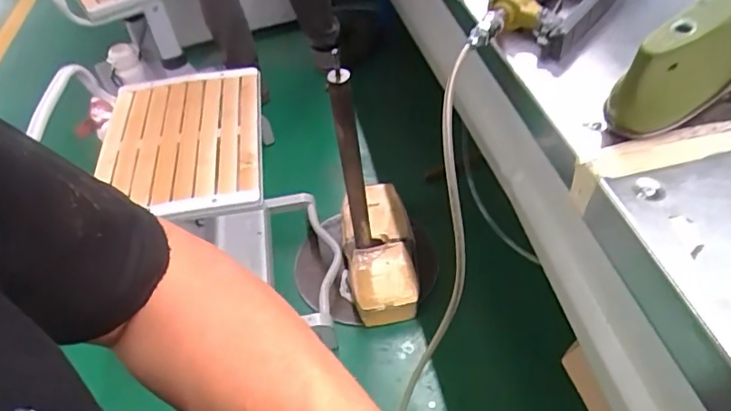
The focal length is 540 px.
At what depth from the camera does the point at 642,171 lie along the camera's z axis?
0.417 m

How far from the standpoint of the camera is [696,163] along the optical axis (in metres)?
0.419

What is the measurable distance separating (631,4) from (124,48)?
4.408 ft

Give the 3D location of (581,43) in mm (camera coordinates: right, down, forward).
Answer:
(216, -162, 536)

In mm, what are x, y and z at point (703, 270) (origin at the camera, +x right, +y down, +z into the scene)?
(218, 42, 345)

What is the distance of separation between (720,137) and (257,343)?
0.390 meters

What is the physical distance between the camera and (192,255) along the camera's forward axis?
0.329m

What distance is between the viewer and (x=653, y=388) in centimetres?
90.1

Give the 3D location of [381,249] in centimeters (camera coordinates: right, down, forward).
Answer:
(3.5, 9.8, 120.1)

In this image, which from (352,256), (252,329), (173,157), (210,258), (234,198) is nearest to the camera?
(252,329)

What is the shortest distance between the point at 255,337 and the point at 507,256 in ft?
3.324

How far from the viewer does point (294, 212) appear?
131.9 centimetres

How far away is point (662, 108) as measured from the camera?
415 millimetres

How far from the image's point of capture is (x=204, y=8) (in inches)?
66.60

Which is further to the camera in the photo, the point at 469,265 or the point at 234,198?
the point at 469,265

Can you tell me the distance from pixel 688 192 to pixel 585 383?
717 mm

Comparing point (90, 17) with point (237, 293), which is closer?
point (237, 293)

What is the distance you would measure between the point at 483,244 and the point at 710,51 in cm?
91.6

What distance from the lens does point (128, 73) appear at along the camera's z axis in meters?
1.441

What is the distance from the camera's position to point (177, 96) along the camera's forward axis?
1083 millimetres

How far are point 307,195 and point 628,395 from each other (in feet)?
2.609

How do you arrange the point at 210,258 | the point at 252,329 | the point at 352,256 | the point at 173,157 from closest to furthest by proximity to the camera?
1. the point at 252,329
2. the point at 210,258
3. the point at 173,157
4. the point at 352,256

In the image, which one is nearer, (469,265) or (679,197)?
(679,197)
